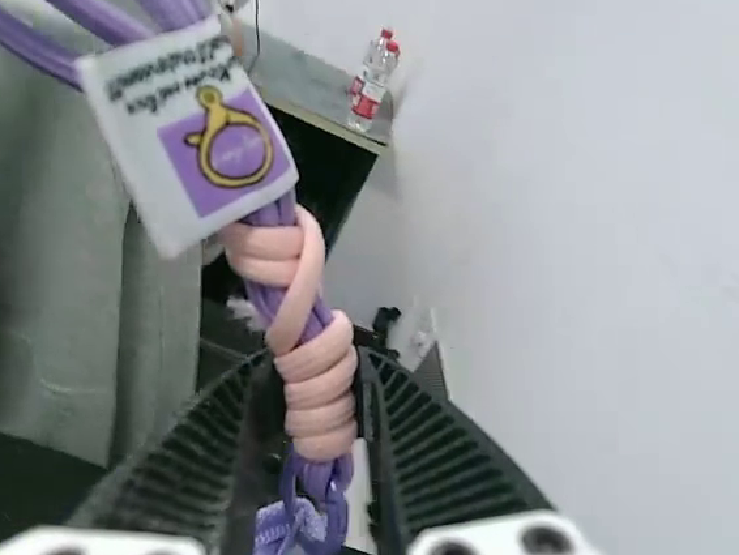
* **depth to pixel 592,222:** 37.2 inches
* **nearer to lens (the wall at 602,146 / pixel 708,38):** Pixel 708,38
* **Euclidean distance the wall at 602,146 to pixel 549,270:** 8.8 inches
